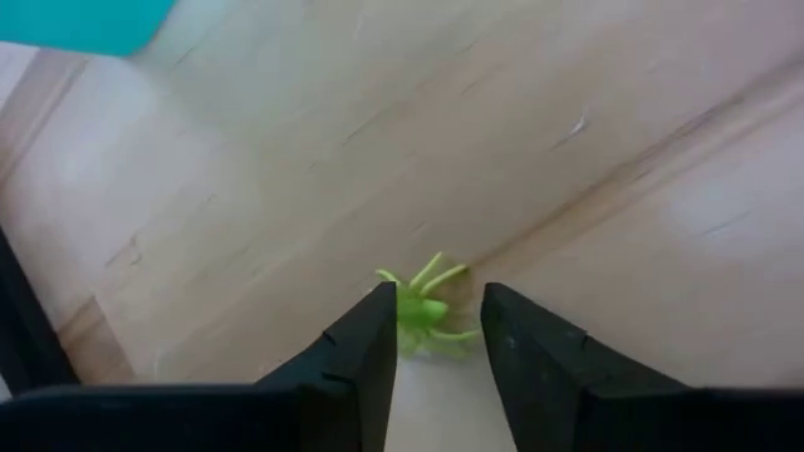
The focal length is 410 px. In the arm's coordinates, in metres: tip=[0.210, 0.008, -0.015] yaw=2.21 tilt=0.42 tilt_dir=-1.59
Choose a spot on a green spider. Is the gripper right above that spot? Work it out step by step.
Green spider: at (422, 312)
Spot straight below the gripper: (443, 300)
Error right in the image ≈ -0.007 m
Error up in the image ≈ -0.004 m
Image right, in the arm's axes = (cos(yaw), sin(yaw)) = (cos(2.21), sin(2.21)) = (-0.597, 0.803)
Image up, in the arm's axes = (-sin(yaw), cos(yaw)) = (-0.803, -0.597)
Move = error right × image right + error up × image up = -0.007 × (-0.597, 0.803) + (-0.004) × (-0.803, -0.597) = (0.007, -0.003) m
Target = tip + move = (0.210, 0.008) + (0.007, -0.003) = (0.217, 0.005) m
Distance to move = √(0.007² + (-0.003)²) = 0.008 m
Lined up (within 0.02 m)? 0.008 < 0.02, so yes
